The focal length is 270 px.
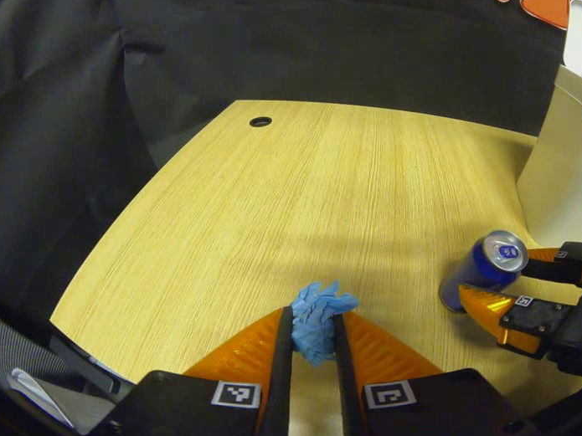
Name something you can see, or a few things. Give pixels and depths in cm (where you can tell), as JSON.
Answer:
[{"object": "can", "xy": [489, 264]}, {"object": "wooden desktop", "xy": [296, 208], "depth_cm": 37.8}, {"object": "blue crumpled paper", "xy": [315, 319], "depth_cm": 12.9}, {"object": "white bin", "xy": [560, 174]}]

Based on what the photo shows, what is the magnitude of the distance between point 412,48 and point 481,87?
213mm

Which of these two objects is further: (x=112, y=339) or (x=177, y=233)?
(x=177, y=233)

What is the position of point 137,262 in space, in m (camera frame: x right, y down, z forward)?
(-0.215, 0.074, 0.327)

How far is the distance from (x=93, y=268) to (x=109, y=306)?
87 mm

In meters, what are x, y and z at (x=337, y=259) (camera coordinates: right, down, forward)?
(0.054, 0.056, 0.313)

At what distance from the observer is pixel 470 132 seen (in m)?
0.518

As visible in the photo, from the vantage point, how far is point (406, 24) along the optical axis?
15.76 inches

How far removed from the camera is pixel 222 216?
1.245 feet

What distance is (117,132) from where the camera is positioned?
0.681 metres

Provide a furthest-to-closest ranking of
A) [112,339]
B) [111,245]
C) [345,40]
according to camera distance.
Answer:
[345,40], [111,245], [112,339]

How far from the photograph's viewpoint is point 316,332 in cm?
12.2

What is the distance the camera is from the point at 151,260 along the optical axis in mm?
329

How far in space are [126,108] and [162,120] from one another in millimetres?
145

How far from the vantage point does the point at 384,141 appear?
1.624 feet

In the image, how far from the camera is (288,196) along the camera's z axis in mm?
399

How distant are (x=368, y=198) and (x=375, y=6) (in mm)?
488

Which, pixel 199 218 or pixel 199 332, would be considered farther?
pixel 199 218
